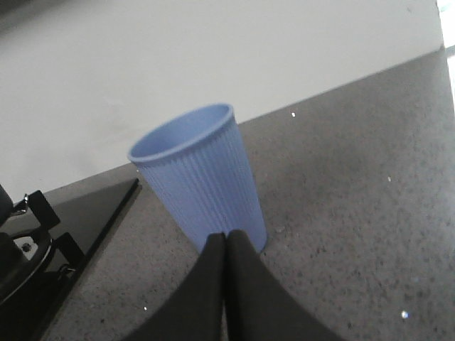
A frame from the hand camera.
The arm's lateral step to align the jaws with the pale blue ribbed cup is 0.9 in to the left.
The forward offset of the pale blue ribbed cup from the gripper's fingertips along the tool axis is 4.2 in.
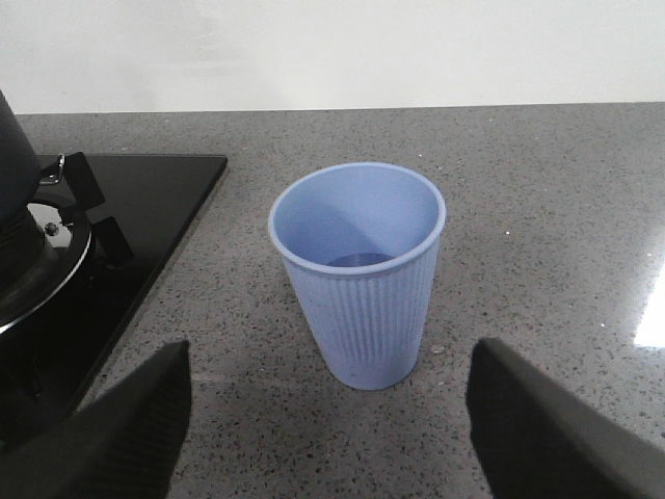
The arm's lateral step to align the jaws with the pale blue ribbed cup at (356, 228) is 0.5 in to the right.
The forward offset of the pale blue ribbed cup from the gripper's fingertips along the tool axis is 6.7 in.
